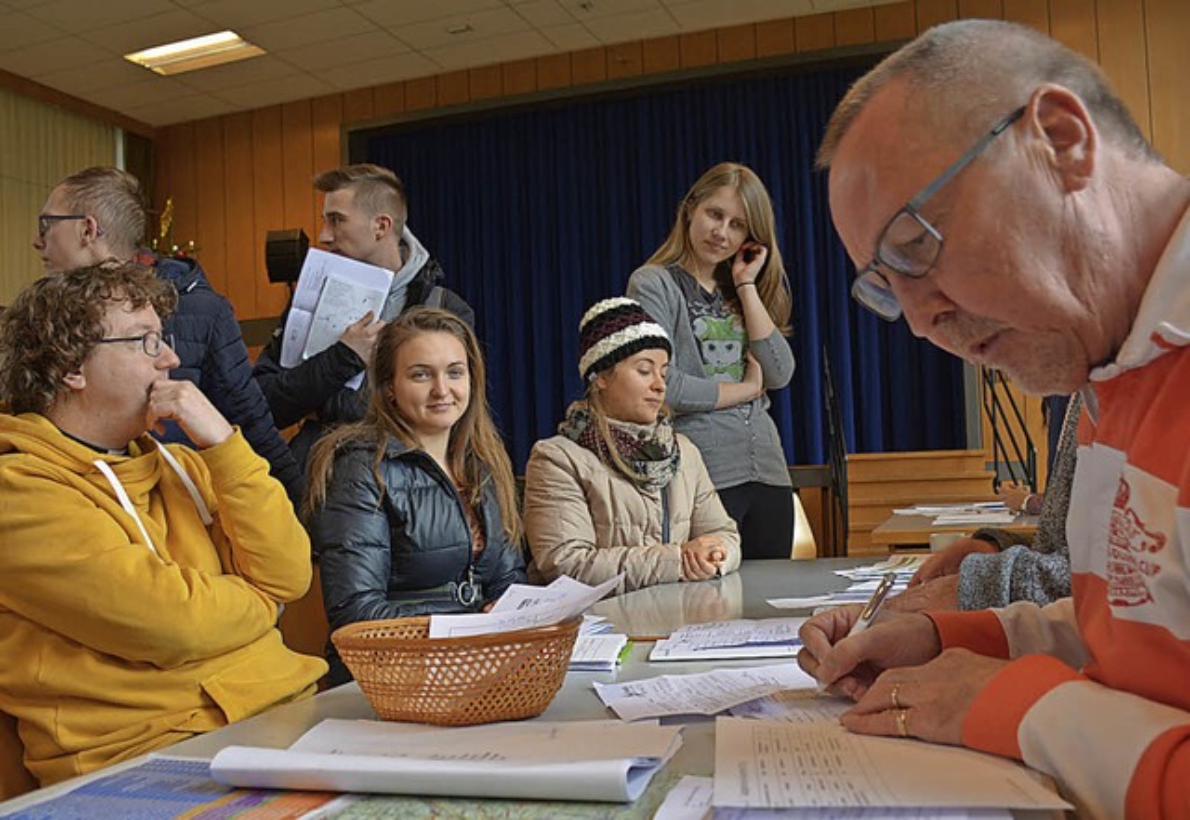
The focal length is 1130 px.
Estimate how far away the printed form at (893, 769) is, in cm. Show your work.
Endpoints: (713, 803), (1070, 805)
Physical size ≈ 25.5 cm
Apparent size = sqrt((1070 - 713)^2 + (805 - 803)^2) = 357 px
Distance from the camera = focal length * physical size / apparent size = 1130 * 25.5 / 357 = 80.7 cm
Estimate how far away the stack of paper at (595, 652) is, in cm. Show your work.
Endpoints: (573, 648), (626, 648)
Physical size ≈ 6.6 cm
Apparent size = 626 - 573 = 53 px
Distance from the camera = focal length * physical size / apparent size = 1130 * 6.6 / 53 = 140.7 cm
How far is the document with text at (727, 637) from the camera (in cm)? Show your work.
Endpoints: (651, 649), (801, 642)
Physical size ≈ 19.1 cm
Apparent size = sqrt((801 - 651)^2 + (649 - 642)^2) = 150 px
Distance from the camera = focal length * physical size / apparent size = 1130 * 19.1 / 150 = 143.9 cm
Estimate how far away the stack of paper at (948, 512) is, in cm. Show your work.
Endpoints: (892, 513), (1019, 513)
Physical size ≈ 39.2 cm
Apparent size = 1019 - 892 = 127 px
Distance from the camera = focal length * physical size / apparent size = 1130 * 39.2 / 127 = 348.8 cm
